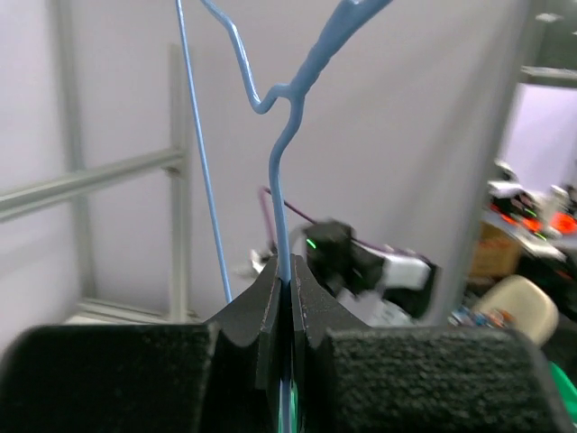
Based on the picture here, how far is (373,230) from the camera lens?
0.856m

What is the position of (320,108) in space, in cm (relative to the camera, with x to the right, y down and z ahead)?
(6.7, -25.4, 79.3)

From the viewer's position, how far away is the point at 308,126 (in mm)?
811

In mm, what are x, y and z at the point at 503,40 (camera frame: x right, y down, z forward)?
(419, -358, 688)

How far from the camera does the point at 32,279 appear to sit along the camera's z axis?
2.878 ft

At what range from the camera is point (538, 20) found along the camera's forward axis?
0.665 metres

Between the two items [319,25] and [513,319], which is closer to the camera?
[319,25]

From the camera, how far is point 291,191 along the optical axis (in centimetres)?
86.7

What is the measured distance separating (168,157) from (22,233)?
16.63 inches

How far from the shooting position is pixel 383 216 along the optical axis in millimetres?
843

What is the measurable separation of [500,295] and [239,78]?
1.567 meters

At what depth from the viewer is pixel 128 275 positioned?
1040 mm

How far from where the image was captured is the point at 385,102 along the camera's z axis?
0.764m

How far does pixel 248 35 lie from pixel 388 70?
1.020 feet

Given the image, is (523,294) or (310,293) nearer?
(310,293)

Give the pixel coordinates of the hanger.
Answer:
(280, 199)

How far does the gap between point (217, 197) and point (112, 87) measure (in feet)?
1.207

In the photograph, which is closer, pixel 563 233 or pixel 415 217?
pixel 415 217
